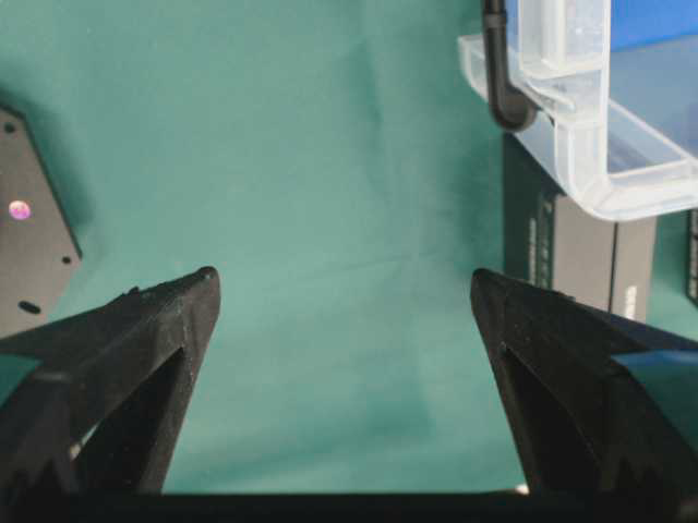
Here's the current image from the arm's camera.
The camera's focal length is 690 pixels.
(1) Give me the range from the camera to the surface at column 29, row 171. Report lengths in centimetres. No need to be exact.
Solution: The depth is 37 cm.
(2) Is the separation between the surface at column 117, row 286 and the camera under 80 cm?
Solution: yep
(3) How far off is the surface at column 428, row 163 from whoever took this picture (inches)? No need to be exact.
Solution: 16 in.
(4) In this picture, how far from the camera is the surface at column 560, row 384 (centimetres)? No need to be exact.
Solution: That's 11 cm.
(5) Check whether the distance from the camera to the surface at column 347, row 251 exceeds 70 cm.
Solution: nope
